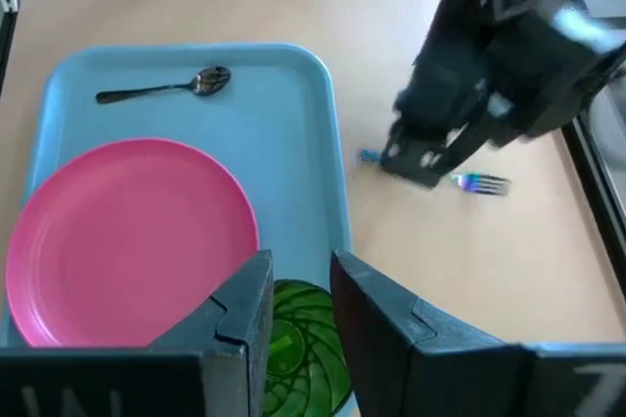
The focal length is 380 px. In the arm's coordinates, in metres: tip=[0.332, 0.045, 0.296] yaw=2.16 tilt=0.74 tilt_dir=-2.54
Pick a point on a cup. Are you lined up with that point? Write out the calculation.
Cup: pixel (304, 341)
Where the gripper would land if lowered vertically: (287, 333)
Offset right in the picture: about 0.017 m
Offset up in the picture: about -0.008 m
Picture right, in the arm's axes = (cos(yaw), sin(yaw)) = (cos(2.16), sin(2.16)) = (-0.556, 0.831)
Picture up, in the arm's axes = (-sin(yaw), cos(yaw)) = (-0.831, -0.556)
Move = offset right * picture right + offset up * picture up = 0.017 * (-0.556, 0.831) + (-0.008) * (-0.831, -0.556) = (-0.003, 0.019) m
Goal = tip + move = (0.332, 0.045) + (-0.003, 0.019) = (0.329, 0.064) m
Length of the move = sqrt((-0.003)^2 + 0.019^2) = 0.019 m
Lined up (within 0.02 m)? 0.019 < 0.02, so yes
